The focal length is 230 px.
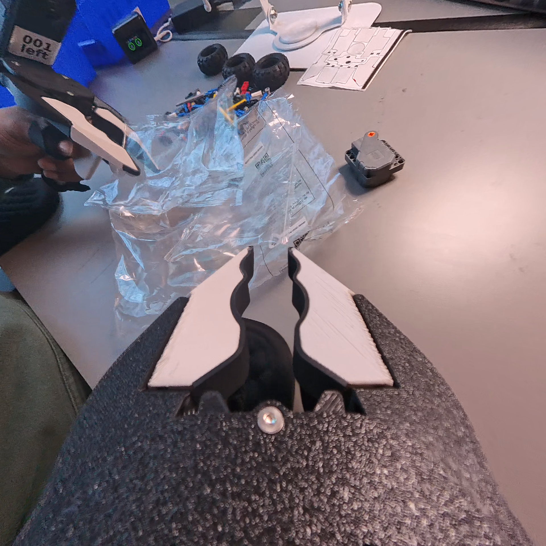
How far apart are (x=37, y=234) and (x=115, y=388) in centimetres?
44.8

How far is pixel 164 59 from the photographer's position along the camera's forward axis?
0.516m

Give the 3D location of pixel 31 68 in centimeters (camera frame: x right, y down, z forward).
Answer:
(-24.8, -21.0, 23.5)

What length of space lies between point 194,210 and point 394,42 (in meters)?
0.365

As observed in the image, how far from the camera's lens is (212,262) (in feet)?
0.626

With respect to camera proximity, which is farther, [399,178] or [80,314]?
[80,314]

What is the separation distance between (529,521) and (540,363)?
8.4cm

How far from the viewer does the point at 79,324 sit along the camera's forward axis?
0.259m

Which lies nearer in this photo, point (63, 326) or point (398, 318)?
point (398, 318)

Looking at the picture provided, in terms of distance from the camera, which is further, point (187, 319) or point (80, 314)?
point (80, 314)

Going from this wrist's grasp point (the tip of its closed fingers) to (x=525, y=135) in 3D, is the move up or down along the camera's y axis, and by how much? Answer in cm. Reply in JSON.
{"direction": "up", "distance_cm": 11.2}

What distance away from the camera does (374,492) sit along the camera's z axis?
42mm

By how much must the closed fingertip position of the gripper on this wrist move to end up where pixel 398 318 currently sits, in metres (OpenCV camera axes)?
(0.096, 0.049, 0.024)

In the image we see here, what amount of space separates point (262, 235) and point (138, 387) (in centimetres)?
11.5

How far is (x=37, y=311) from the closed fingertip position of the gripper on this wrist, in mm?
328

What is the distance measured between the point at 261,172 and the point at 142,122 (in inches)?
16.03

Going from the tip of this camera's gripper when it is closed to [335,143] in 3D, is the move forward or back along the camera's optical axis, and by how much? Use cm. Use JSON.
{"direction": "forward", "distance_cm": 11.8}

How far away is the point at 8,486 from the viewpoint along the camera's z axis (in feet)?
0.542

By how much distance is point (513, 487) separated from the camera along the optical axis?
126mm

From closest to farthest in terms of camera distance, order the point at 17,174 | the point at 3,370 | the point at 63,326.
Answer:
the point at 3,370 → the point at 63,326 → the point at 17,174

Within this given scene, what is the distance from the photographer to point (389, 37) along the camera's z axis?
12.33 inches

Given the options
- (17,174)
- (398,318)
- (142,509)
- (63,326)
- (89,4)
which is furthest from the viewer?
(89,4)

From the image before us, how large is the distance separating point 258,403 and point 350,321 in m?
0.114

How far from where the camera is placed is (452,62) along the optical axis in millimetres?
274

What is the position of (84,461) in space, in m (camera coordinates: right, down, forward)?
(-0.040, 0.040, 0.049)

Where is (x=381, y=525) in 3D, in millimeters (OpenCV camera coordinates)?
(18, 42, 38)

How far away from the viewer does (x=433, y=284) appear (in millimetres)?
180
